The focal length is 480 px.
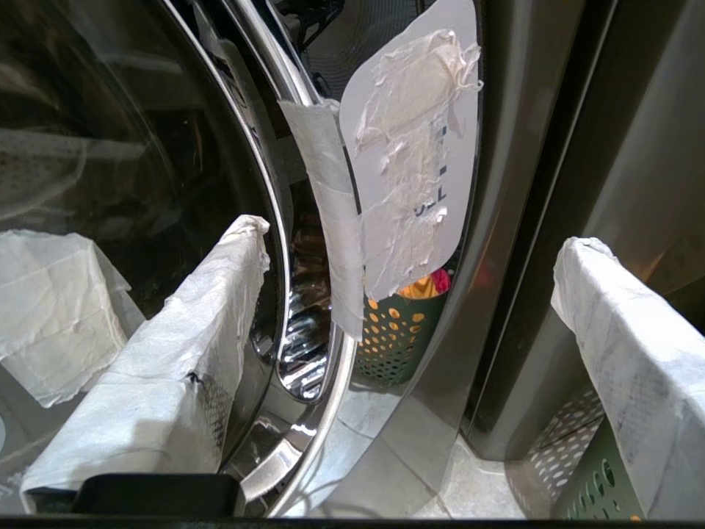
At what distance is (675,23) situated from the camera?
0.193 metres

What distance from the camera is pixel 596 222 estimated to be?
0.935ft

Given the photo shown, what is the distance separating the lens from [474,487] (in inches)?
24.26

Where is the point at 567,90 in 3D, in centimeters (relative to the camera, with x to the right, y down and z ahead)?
(10.2, -8.3, 22.4)

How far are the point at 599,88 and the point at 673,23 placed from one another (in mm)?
36

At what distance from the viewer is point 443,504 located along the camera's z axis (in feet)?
2.004

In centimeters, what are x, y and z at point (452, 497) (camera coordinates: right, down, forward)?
(13.0, 30.5, 61.5)

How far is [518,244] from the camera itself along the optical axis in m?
0.307

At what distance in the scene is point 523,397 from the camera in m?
0.474

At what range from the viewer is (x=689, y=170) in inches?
10.65

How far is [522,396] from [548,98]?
33.3 cm

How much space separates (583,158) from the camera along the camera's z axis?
0.827 feet

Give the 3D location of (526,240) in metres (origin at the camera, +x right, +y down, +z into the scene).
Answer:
(0.112, -0.016, 0.304)

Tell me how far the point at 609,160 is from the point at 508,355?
0.699ft

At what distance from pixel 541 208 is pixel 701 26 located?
11.5 cm

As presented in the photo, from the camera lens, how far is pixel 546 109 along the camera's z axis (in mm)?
231
